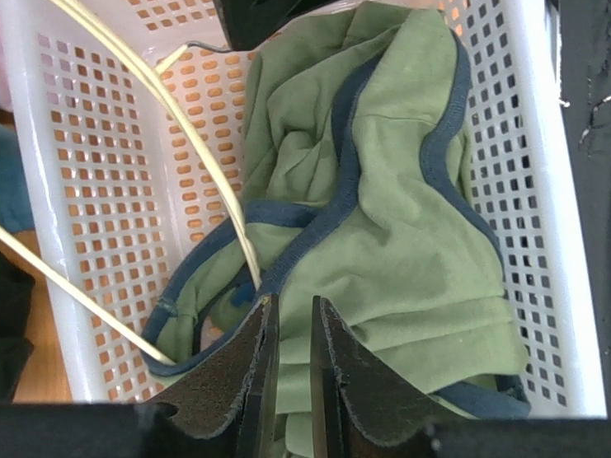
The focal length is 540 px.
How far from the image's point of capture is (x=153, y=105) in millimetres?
378

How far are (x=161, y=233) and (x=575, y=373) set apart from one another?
0.879 feet

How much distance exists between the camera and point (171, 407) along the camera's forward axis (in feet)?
0.243

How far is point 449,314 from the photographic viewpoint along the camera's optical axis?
0.899 feet

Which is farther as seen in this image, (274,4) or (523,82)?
(523,82)

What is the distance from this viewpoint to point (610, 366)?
35.6 cm

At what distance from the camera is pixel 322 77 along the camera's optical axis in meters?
0.319

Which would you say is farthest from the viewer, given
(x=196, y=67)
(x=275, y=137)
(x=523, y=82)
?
(x=196, y=67)

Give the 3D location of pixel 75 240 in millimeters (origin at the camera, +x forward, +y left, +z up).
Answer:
(301, 131, -6)

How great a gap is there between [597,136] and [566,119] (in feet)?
0.074

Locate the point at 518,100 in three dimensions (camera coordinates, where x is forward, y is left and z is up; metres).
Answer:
(0.257, -0.101, 0.061)

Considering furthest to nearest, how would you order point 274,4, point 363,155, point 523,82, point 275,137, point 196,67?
point 196,67
point 275,137
point 363,155
point 523,82
point 274,4

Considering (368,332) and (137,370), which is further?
(137,370)

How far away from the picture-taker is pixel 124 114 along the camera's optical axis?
0.359 meters

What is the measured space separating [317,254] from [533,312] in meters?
0.116

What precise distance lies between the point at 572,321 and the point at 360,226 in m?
0.110

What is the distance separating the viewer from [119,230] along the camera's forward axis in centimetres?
33.8

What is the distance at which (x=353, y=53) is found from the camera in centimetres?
31.6

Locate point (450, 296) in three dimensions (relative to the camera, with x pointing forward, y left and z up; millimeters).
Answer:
(271, -73, -34)

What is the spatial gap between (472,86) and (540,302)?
4.71 inches

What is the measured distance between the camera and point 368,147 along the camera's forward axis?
0.278m

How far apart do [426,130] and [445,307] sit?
0.093 metres

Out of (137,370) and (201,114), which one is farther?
(201,114)
